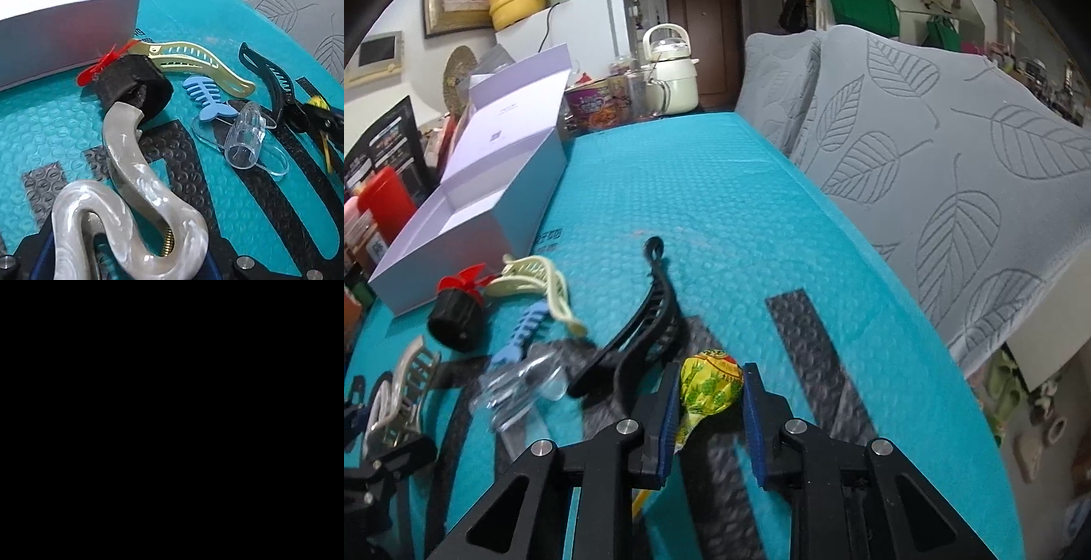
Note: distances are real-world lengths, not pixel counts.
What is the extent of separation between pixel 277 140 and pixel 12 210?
7.60 inches

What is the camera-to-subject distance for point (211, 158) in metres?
0.16

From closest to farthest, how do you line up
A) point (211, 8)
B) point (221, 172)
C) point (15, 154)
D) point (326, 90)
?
point (15, 154), point (221, 172), point (326, 90), point (211, 8)

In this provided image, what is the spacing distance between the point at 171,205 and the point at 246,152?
2.90 inches

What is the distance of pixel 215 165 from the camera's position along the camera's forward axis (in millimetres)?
162

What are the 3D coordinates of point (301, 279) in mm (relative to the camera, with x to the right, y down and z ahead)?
(49, 48, 71)

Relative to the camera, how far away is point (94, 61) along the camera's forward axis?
192 mm

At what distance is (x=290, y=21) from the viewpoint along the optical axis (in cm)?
42.1

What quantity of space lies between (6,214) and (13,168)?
2.8 cm

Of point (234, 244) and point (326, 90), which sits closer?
point (234, 244)

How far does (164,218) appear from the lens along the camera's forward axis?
98 mm

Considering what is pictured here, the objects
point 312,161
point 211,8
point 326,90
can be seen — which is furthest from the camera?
point 211,8

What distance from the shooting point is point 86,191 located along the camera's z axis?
0.307 feet

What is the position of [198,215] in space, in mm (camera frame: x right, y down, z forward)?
(11, 30, 98)

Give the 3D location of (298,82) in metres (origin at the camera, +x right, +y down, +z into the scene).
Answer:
(0.150, -0.066, 0.262)

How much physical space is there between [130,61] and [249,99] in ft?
0.39

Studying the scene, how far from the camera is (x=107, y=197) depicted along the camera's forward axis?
94 millimetres

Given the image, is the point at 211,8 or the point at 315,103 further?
the point at 211,8

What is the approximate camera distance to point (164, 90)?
150 millimetres

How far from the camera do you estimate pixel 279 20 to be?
1.423 ft

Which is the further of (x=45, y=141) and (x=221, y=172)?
(x=221, y=172)

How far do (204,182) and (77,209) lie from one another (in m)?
0.08

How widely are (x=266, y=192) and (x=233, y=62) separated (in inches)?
5.70
